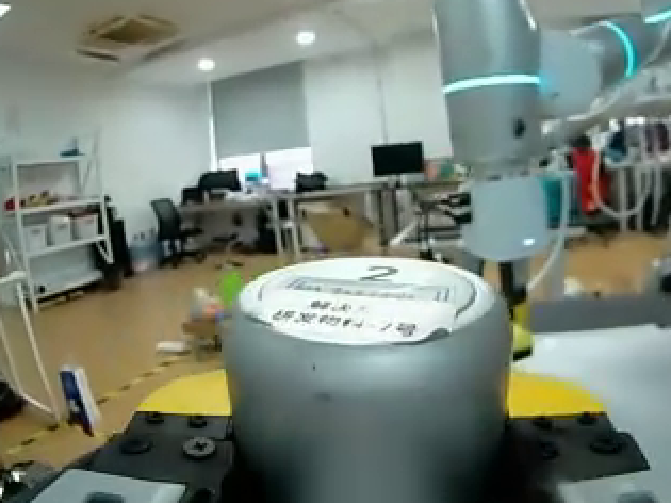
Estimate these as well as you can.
> So how far away from us is the probe at (x=369, y=463) in this picture (m)? Tell me briefly.
It's roughly 0.07 m from the lens.
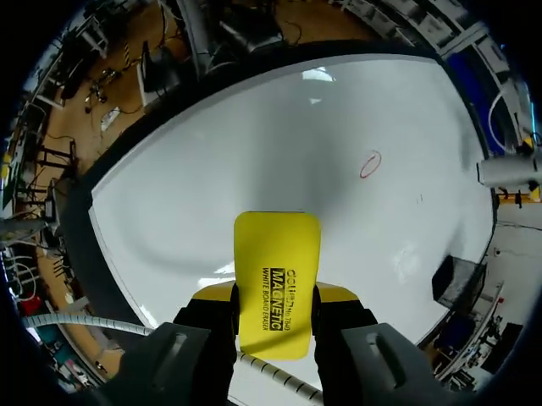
> So how far away from us is the yellow eraser at (x=278, y=271) in this picture (m)? Tell me briefly.
It's roughly 0.09 m from the lens.
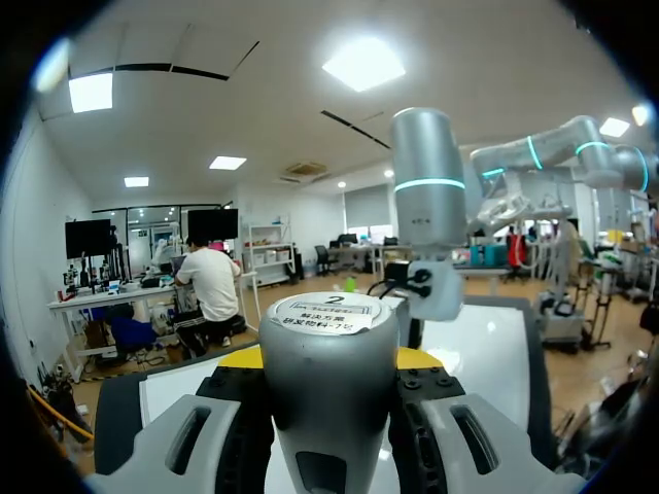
> So how far away from us is the spot at (x=285, y=209) in this picture (m)? Tell me briefly.
It's roughly 5.47 m from the lens.
